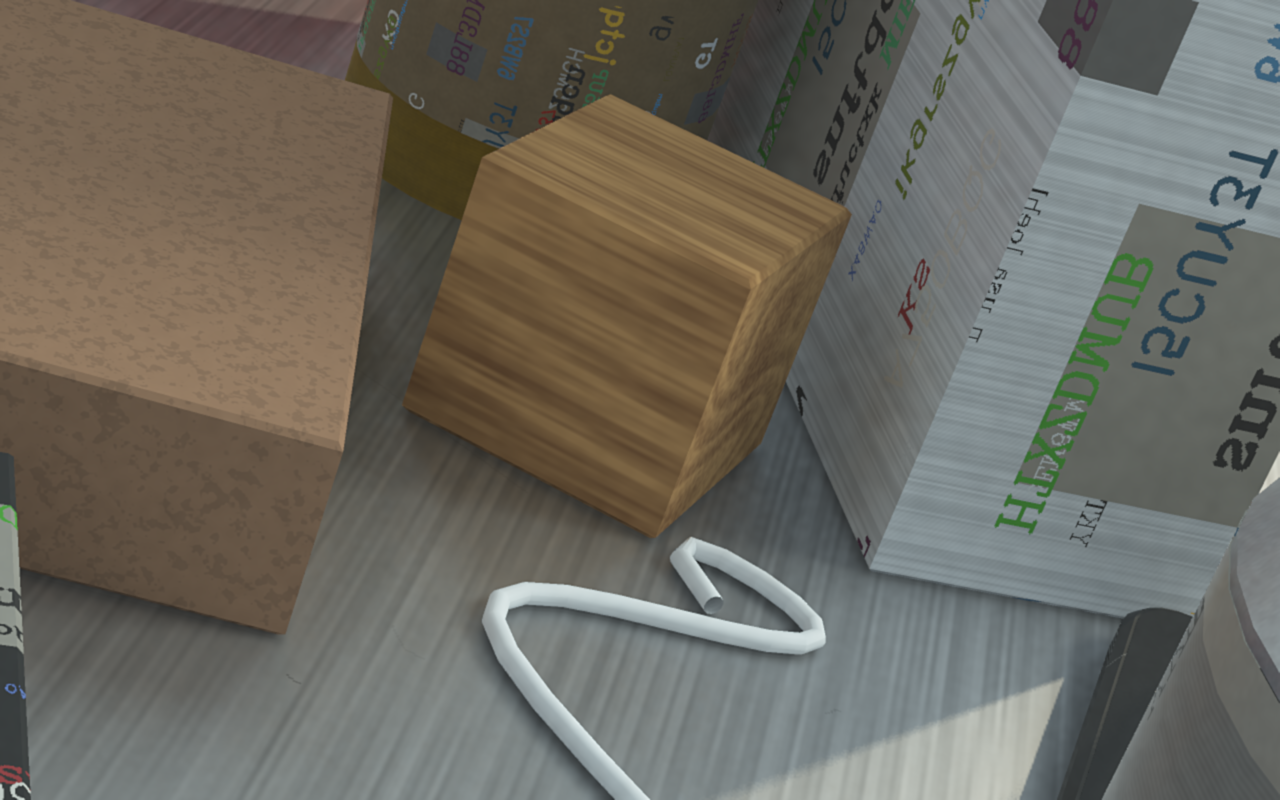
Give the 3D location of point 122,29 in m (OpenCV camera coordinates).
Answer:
(-0.079, -0.057, 0.406)

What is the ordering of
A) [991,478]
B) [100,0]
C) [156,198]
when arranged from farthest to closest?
[100,0] > [991,478] > [156,198]

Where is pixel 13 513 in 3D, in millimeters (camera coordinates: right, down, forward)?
(-66, 12, 279)

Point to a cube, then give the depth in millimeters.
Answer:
(623, 310), 370 millimeters

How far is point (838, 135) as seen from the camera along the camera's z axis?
1.441ft

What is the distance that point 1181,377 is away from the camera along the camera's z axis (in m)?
0.385

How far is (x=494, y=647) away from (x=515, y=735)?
17 mm

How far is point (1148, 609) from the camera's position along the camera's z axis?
394 millimetres

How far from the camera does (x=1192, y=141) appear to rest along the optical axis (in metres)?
0.365

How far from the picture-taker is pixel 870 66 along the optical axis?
1.416 ft

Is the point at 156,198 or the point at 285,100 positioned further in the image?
the point at 285,100

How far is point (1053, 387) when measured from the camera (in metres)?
0.382

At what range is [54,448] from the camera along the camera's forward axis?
1.033ft

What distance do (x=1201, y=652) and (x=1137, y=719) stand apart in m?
0.216

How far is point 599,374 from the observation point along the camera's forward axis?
1.230 ft

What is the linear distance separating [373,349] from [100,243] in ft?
0.230

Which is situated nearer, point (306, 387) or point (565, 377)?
point (306, 387)

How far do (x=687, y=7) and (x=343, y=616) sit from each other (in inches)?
5.88
